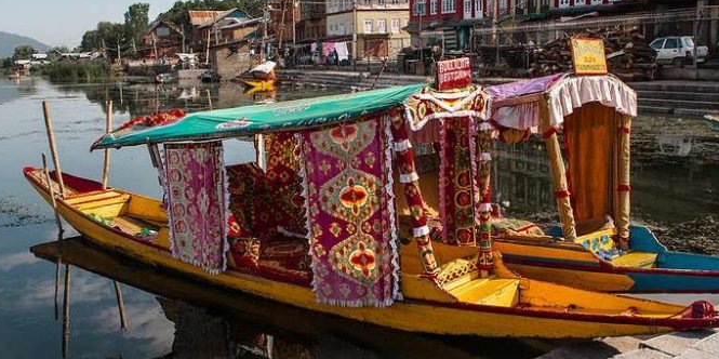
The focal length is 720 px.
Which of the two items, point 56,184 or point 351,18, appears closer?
point 56,184

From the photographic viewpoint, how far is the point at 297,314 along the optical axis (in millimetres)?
8904

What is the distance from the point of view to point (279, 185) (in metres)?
10.2

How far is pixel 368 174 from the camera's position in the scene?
7.17 metres

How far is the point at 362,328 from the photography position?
8345 millimetres

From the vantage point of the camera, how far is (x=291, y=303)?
28.0ft

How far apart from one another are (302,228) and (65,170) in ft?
38.5

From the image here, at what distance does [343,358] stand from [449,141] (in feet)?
9.31

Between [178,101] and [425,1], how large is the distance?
18544 millimetres

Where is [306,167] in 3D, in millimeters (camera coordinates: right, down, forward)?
(-553, -131, 7457)

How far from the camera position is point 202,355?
26.8 feet

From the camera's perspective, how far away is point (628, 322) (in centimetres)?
643

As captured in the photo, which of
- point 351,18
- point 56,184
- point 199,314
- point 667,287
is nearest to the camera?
point 667,287

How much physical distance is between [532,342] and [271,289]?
119 inches

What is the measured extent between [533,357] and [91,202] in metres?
8.31

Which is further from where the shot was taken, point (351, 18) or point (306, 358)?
point (351, 18)

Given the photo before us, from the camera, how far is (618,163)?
908cm

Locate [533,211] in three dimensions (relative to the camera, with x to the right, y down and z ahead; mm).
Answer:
(3195, 579, 13305)

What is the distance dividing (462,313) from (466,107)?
2141 mm

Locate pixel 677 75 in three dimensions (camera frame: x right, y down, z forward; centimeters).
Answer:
(1161, -382, 2633)

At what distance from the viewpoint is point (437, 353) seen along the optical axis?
765cm

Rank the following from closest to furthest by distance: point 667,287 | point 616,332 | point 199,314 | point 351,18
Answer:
point 616,332 < point 667,287 < point 199,314 < point 351,18

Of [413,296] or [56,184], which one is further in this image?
[56,184]
